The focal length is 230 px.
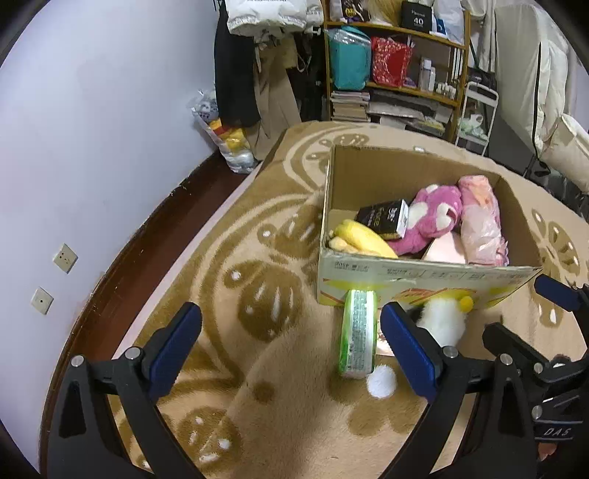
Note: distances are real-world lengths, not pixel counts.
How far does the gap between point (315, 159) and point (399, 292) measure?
1.075 feet

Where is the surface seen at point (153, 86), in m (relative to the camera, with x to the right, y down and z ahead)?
(-0.588, -0.656, 0.666)

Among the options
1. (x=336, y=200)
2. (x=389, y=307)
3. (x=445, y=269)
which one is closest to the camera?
(x=389, y=307)

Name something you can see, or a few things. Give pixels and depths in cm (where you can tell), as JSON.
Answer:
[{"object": "cardboard box", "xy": [423, 275], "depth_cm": 15.2}, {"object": "pink plush", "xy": [430, 217], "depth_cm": 21.4}, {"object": "cluttered shelf", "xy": [398, 62], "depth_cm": 72.0}, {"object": "lilac wall", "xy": [92, 129]}, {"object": "black packet", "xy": [387, 219], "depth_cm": 23.8}, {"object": "white cart", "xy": [475, 110]}]

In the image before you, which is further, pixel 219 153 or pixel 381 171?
pixel 219 153

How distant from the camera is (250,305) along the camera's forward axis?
25.5 cm

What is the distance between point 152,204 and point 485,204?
115.0 centimetres

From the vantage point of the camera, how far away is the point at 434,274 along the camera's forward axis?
0.489 feet

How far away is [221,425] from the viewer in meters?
0.159

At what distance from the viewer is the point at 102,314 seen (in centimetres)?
69.9

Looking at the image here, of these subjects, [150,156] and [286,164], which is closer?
[286,164]

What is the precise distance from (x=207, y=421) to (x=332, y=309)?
0.618ft

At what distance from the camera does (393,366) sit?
19.0 cm

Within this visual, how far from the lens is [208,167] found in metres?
1.165

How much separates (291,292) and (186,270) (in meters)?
0.156

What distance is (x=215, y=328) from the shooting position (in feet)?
0.784

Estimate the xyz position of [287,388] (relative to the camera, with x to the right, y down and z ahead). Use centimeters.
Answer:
(-0.3, 14.3, 18.6)

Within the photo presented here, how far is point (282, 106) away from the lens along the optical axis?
972 millimetres
